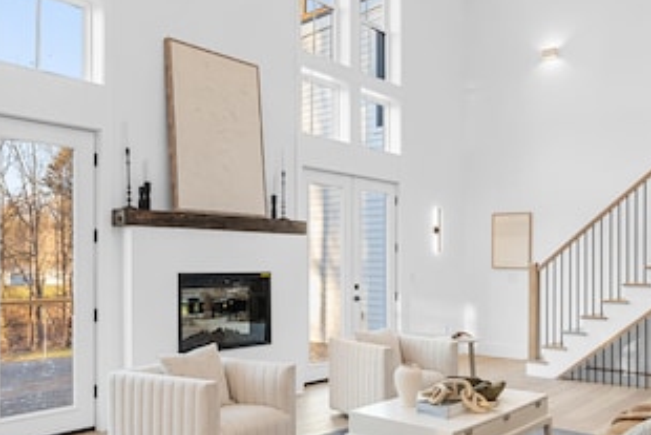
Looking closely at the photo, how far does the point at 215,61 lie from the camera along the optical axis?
6434 mm

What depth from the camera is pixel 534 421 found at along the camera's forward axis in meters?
4.35

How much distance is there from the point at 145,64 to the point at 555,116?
5.47m

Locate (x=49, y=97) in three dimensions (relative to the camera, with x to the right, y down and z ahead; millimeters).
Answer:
(-2032, -869, 5336)

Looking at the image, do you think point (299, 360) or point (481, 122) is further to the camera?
point (481, 122)

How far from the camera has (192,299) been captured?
611cm

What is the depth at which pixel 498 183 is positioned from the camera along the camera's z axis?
9.52 meters

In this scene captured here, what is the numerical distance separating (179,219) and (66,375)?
4.92 ft

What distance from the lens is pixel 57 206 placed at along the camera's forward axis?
5.42 metres

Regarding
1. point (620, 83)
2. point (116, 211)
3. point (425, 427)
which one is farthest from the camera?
point (620, 83)

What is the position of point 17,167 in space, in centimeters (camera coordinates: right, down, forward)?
(-223, -35, 522)

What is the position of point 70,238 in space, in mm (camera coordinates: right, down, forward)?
(-1958, 176, 5474)

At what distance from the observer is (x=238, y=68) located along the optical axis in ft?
21.8

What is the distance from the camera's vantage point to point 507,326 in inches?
365

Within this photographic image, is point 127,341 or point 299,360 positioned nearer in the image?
point 127,341

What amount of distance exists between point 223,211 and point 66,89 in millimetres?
1628

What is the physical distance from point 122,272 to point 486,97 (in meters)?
6.02

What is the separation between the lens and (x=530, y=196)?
9.20m

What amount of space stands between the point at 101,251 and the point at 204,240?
96 cm

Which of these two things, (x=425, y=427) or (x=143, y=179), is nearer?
(x=425, y=427)

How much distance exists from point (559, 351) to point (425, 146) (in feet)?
10.8

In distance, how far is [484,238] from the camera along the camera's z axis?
964 cm

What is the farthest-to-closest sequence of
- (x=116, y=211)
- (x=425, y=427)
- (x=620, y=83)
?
(x=620, y=83), (x=116, y=211), (x=425, y=427)
